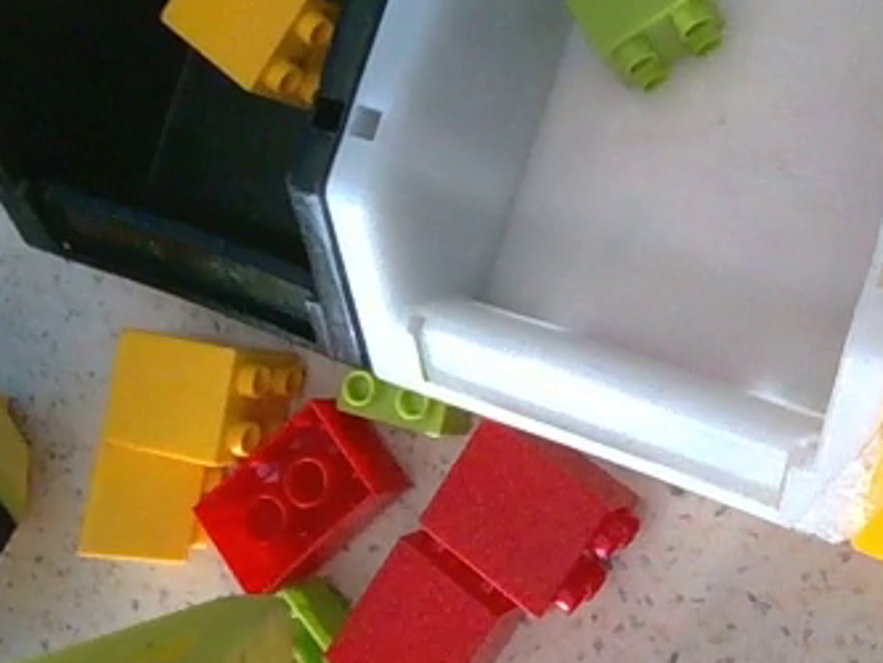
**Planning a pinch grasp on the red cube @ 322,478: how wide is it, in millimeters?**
Close to 34 millimeters.

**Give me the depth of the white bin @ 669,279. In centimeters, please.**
About 27.4 centimeters.

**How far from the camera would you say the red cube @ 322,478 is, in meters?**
Roughly 0.276 meters.

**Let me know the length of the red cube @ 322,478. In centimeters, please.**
5.3 centimeters or so.

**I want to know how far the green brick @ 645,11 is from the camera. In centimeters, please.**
It's about 25.0 centimeters away.

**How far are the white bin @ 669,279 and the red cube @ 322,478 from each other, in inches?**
Somewhere around 4.2 inches.

